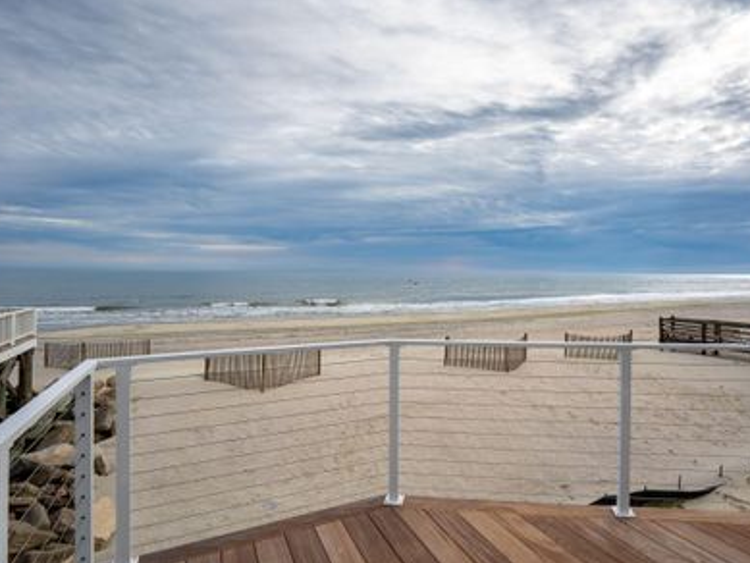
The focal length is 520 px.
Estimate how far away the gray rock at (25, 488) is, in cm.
599.2
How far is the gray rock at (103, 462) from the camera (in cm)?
629.3
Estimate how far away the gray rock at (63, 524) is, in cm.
552.0
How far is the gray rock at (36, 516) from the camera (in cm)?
523.0
